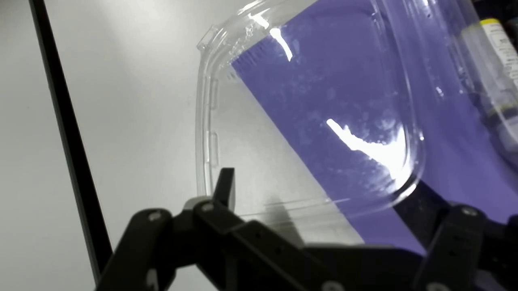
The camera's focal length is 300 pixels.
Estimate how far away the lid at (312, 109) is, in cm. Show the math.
Real span ≈ 15.6 cm
Opposite edges: (197, 109), (413, 109)
Span in pixels = 413 − 197 = 216 px
Depth = focal length × real span / span in pixels = 300 × 15.6 / 216 = 21.7 cm
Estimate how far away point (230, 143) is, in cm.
21.9
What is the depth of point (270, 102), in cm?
22.1
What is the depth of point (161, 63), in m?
0.269
